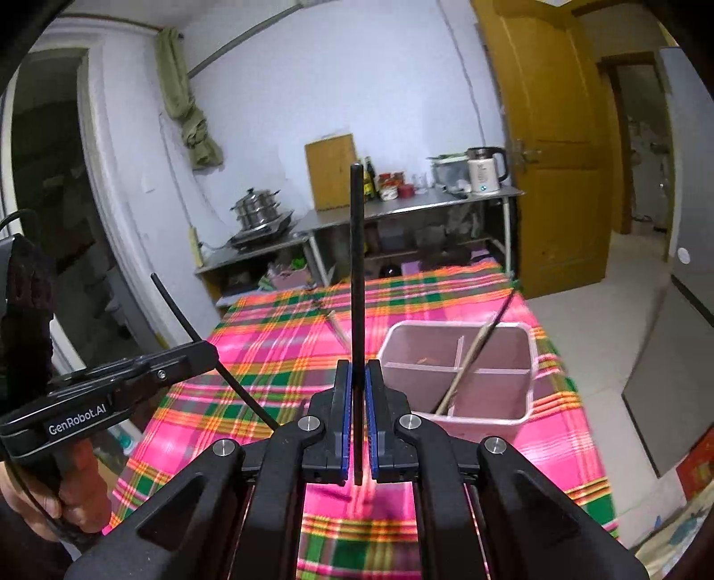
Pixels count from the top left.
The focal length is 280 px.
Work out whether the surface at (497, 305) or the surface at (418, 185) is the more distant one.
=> the surface at (418, 185)
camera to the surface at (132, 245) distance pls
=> 1.01 m
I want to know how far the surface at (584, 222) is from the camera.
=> 1.21 m
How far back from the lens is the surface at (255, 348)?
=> 0.56 m
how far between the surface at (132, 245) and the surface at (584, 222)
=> 2.54 m
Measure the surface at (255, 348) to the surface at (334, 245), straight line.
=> 1.15 m
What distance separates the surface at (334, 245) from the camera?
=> 1.62 m
